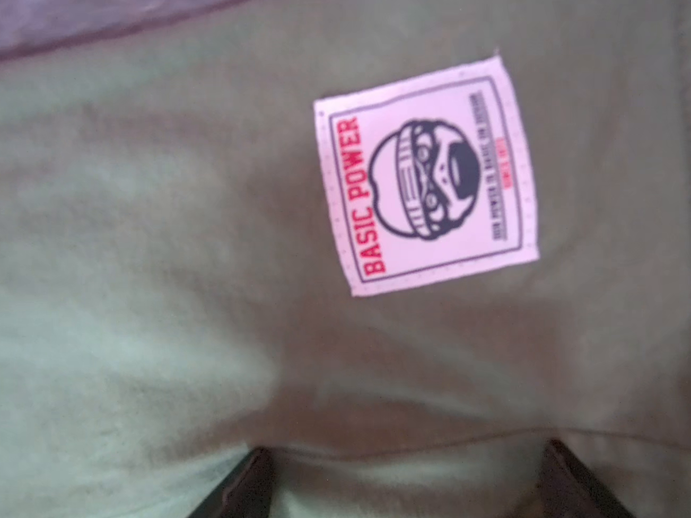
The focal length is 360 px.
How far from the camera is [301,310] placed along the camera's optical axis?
96 millimetres

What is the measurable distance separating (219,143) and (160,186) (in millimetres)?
18

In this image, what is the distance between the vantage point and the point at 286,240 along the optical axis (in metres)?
0.096

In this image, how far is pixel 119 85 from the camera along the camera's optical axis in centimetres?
10.0

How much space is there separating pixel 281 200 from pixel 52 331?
0.065 metres

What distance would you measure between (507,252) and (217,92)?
0.082 m

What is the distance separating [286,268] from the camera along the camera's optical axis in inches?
3.80

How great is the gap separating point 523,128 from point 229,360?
9.2 cm

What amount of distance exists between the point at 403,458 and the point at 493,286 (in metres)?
0.049

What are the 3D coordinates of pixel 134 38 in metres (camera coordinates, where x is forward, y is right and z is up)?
(0.098, -0.051, 0.051)

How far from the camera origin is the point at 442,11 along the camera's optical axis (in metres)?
0.083

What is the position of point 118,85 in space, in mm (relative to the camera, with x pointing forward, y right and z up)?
(100, -55, 41)

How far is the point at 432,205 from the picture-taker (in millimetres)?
87

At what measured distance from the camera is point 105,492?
104 mm

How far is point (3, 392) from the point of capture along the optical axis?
10.6 centimetres

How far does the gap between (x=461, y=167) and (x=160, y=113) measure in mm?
76

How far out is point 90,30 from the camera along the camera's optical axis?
0.331 ft

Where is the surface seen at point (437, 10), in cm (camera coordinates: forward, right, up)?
(8.3, 2.2, 5.5)

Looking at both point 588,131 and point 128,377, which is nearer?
point 588,131

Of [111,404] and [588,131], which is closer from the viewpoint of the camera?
[588,131]

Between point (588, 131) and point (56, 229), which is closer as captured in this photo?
point (588, 131)
